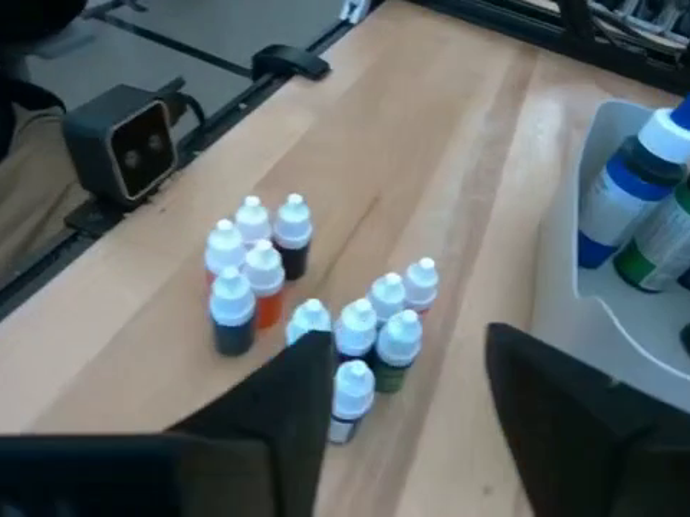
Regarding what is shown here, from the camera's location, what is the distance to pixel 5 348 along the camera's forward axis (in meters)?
0.198

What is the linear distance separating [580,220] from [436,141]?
13.3 cm

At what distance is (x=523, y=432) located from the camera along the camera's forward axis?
8.4cm

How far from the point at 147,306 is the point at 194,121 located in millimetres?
162

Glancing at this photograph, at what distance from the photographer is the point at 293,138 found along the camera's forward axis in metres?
0.327

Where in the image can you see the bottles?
(322, 309)

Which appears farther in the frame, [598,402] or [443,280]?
[443,280]

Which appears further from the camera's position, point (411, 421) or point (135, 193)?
point (135, 193)

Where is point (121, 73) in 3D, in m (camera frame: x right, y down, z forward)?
(-0.856, -0.711, 1.816)

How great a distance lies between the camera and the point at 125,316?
216 mm

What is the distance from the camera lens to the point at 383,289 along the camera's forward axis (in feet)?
0.635

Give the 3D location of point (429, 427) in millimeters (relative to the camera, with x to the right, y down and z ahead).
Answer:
(37, 74, 200)

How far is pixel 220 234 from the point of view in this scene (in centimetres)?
19.8

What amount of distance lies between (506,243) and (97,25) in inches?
91.89

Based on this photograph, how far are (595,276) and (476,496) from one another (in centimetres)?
16.2

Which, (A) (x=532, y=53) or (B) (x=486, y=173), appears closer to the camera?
(B) (x=486, y=173)

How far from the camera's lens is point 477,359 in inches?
8.94

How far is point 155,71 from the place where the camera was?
1872mm
